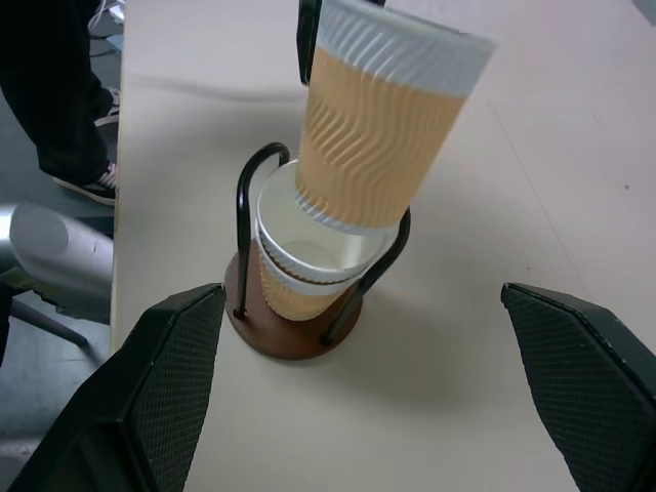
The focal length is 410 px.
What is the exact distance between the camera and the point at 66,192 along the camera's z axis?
3.549 ft

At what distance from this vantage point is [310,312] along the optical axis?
0.259 metres

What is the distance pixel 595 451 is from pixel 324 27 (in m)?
0.126

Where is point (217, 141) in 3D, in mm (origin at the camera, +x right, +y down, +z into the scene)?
(-93, -93, 360)

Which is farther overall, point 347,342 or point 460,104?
point 347,342

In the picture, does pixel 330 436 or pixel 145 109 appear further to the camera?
pixel 145 109

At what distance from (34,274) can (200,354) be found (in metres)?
0.393

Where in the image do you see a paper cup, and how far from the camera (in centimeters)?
[306, 275], 19.6 centimeters

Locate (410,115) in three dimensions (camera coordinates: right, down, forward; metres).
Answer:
(0.028, -0.042, 0.129)

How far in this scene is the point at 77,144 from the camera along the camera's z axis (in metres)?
0.972

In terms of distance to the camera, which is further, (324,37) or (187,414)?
(324,37)

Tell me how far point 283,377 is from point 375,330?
7.7cm

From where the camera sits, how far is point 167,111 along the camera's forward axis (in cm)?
36.4

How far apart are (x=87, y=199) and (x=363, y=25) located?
1.171 m

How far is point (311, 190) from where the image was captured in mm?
168

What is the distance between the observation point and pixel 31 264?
1.260 feet

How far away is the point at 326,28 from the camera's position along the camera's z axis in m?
0.123

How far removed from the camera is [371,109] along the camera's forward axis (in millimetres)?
129
